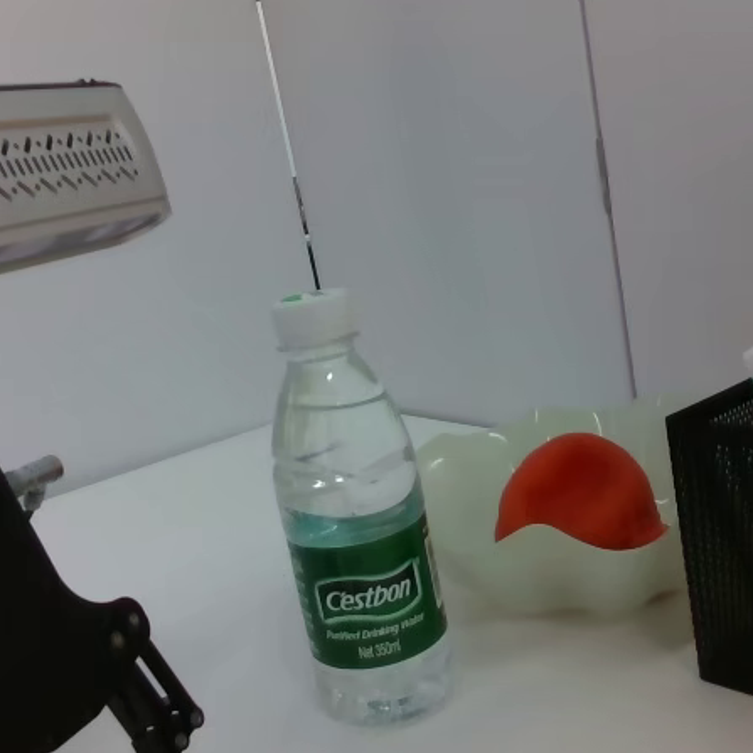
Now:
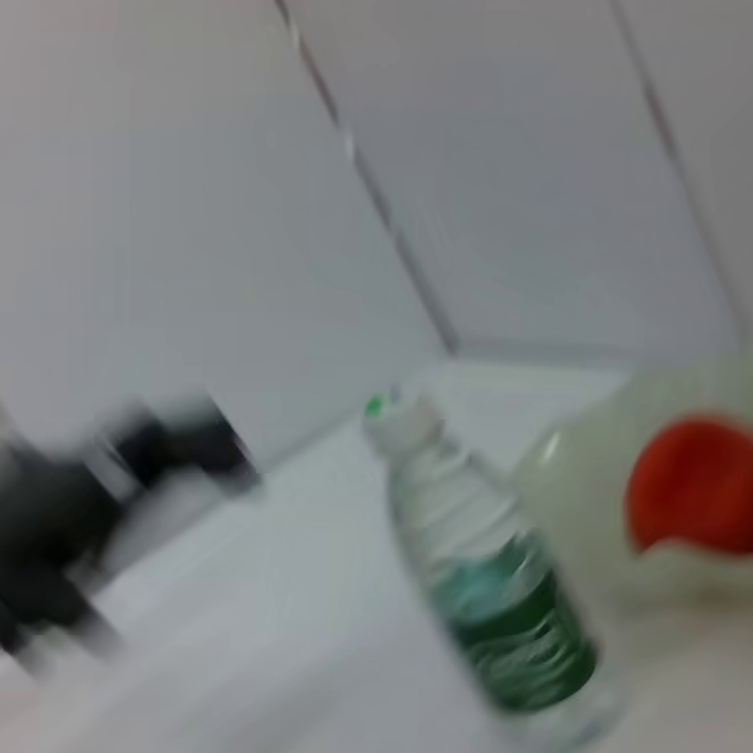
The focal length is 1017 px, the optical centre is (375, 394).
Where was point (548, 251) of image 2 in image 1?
[460, 305]
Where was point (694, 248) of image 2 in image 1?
[604, 318]
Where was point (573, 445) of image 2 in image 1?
[452, 462]
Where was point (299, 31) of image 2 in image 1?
[271, 46]
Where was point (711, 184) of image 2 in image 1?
[635, 254]
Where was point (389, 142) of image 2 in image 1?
[332, 172]
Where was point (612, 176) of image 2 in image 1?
[542, 234]
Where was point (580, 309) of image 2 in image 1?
[477, 369]
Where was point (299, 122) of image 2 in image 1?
[248, 131]
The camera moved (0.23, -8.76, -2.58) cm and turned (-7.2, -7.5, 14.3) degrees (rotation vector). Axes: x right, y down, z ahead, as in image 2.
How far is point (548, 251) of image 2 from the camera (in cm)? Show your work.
Match in image 1: (460, 305)
Lens distortion: small
Without the rotation = (460, 305) rotated by (7.2, 7.5, -14.3) degrees = (556, 136)
Disparity in y = 136 - 251 = -115 px
Pixels from centre = 136 - 394 = -258 px
Depth = (focal length × move down - pixels from centre × move ahead) / disparity = (1017 × (-8.76) - (-258) × (-2.58)) / (-115) = (-8908.92 - 665.64) / (-115) = -9574.56 / (-115) = 83.3 cm
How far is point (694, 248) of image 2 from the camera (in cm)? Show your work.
Match in image 1: (604, 318)
Lens distortion: small
Without the rotation = (604, 318) rotated by (7.2, 7.5, -14.3) degrees = (710, 108)
Disparity in y = 108 - 248 = -140 px
Pixels from centre = 108 - 394 = -286 px
Depth = (focal length × move down - pixels from centre × move ahead) / disparity = (1017 × (-8.76) - (-286) × (-2.58)) / (-140) = (-8908.92 - 737.88) / (-140) = -9646.8 / (-140) = 68.9 cm
